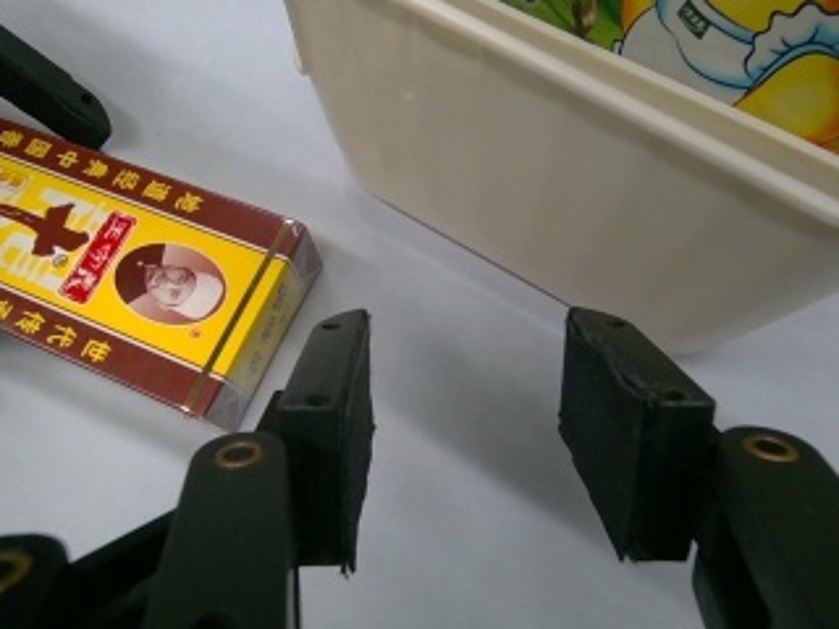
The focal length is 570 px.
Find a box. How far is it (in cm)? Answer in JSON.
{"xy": [127, 268], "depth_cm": 15.6}
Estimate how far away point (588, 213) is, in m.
0.12
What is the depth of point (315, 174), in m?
0.19
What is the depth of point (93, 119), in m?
0.18
